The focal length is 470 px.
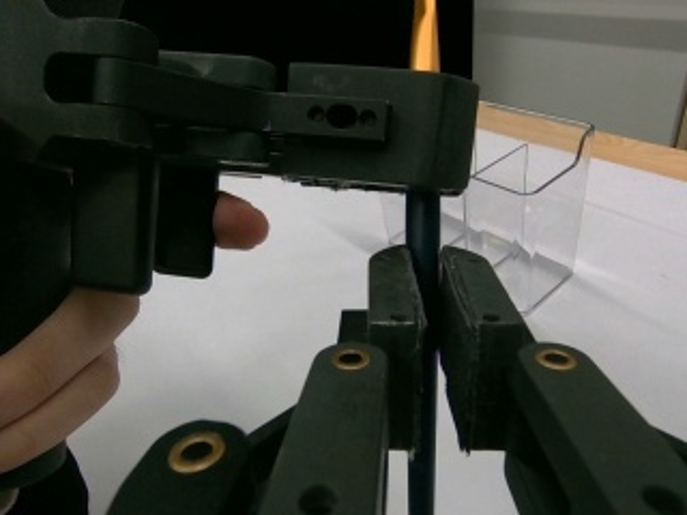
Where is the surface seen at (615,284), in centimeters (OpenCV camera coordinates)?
(17.1, 1.7, 27.8)

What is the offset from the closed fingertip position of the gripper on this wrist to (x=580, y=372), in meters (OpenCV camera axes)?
(0.021, 0.013, -0.037)

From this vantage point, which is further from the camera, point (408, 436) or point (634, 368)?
point (634, 368)

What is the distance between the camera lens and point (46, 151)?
8.0 cm

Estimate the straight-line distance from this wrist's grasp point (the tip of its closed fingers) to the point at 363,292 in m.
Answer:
0.207

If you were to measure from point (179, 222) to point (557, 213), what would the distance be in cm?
20.3

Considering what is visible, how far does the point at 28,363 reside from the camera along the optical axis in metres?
0.101

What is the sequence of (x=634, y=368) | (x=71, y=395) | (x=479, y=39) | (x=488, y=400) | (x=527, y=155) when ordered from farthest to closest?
(x=479, y=39) > (x=527, y=155) > (x=634, y=368) > (x=71, y=395) > (x=488, y=400)

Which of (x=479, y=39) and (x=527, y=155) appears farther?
(x=479, y=39)

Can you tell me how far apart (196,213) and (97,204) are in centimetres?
3.2

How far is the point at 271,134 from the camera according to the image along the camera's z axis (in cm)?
8.2

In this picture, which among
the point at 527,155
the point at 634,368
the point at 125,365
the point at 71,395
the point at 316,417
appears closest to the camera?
the point at 316,417

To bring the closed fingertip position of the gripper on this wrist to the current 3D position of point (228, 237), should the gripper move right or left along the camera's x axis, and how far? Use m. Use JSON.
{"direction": "left", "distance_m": 0.047}

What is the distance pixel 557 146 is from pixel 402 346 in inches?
8.72

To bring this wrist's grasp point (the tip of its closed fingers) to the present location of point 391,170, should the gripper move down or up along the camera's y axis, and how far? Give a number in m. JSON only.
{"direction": "up", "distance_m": 0.021}

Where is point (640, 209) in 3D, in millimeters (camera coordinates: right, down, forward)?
(225, -37, 332)

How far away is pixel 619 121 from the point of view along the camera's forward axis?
131.9cm

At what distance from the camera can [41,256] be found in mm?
104

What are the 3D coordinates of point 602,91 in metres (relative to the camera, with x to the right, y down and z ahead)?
(0.763, -0.492, 1.308)

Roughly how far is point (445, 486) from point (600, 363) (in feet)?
0.348

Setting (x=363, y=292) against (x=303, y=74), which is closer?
(x=303, y=74)

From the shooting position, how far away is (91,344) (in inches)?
4.31

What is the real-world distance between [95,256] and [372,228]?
0.304 m

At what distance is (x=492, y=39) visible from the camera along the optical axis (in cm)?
145.8

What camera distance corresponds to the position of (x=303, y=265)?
0.358 meters

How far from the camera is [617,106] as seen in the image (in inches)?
51.27
